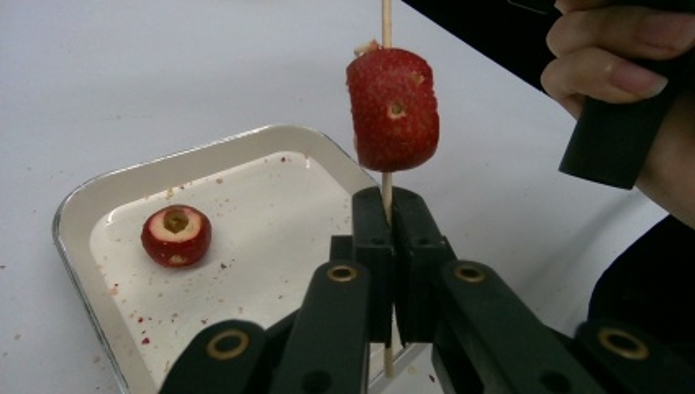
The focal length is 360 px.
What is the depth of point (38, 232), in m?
0.164
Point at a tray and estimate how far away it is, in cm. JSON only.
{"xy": [271, 181], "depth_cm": 21.7}
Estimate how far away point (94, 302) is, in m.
0.134
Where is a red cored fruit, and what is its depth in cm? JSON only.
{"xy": [177, 229], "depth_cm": 16.2}
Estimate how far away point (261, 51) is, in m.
0.327
